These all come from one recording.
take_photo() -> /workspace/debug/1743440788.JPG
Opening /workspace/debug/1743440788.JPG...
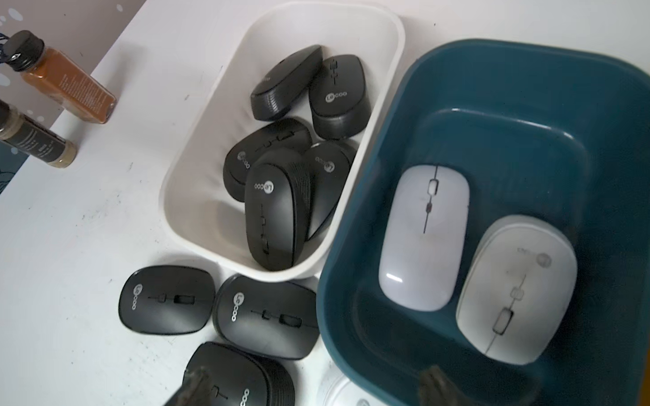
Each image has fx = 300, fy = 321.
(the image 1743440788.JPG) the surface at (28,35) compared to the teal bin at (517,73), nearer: the teal bin at (517,73)
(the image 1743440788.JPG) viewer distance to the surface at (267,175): 0.242m
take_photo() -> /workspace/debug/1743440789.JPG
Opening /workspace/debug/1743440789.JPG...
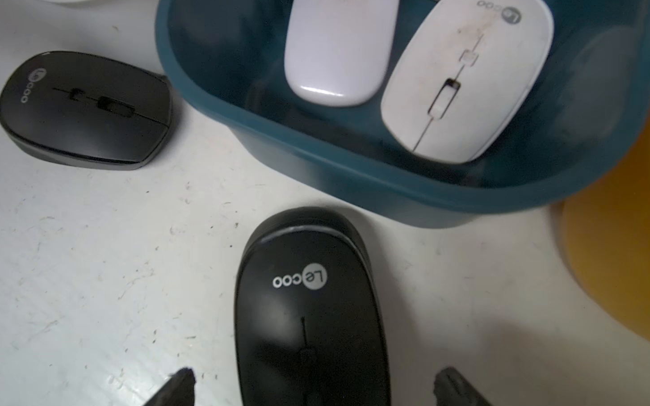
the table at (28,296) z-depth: 0.150m
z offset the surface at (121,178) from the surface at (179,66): 0.065m
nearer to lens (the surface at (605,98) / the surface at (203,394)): the surface at (605,98)
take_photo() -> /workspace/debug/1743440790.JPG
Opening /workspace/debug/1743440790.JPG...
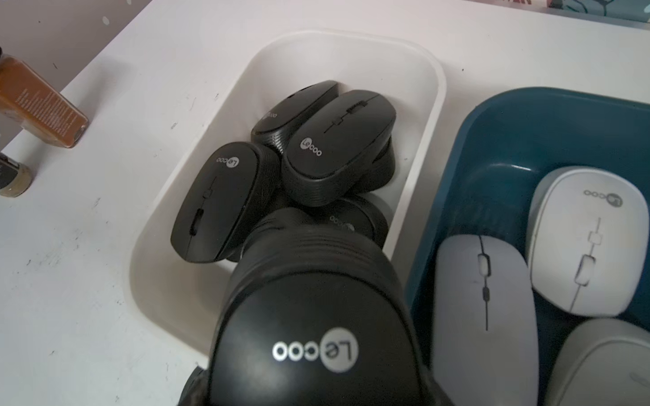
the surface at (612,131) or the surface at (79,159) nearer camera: the surface at (612,131)
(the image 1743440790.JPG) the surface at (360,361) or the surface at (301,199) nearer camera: the surface at (360,361)
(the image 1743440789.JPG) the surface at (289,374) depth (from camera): 0.108m
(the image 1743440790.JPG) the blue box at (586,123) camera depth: 0.196m
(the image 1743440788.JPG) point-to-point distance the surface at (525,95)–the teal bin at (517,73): 0.020m
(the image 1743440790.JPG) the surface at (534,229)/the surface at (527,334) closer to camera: the surface at (527,334)
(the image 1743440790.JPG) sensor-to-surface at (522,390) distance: 0.165m
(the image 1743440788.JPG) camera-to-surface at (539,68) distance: 0.231m
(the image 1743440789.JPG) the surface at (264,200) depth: 0.158m
